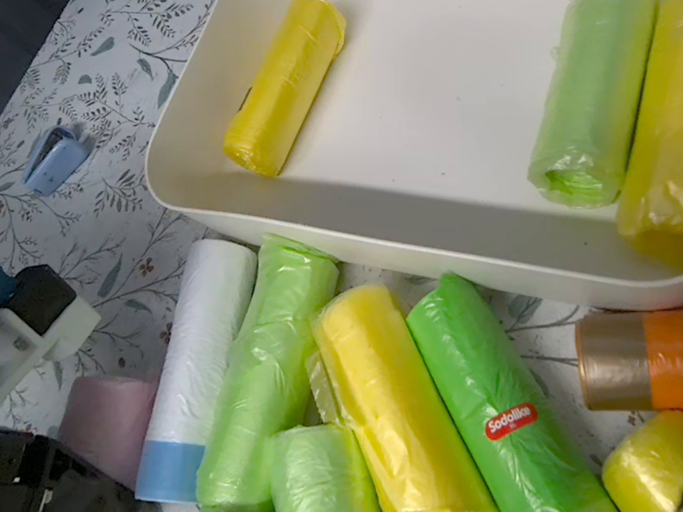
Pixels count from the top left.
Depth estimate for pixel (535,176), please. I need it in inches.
12.2 inches.
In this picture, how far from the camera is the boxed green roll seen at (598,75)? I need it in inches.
11.8 inches.
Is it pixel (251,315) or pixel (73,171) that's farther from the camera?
Pixel (73,171).
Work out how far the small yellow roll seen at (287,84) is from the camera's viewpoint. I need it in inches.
16.4 inches.
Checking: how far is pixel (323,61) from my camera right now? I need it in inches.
17.0 inches.
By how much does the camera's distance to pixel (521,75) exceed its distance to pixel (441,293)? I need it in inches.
2.7 inches.
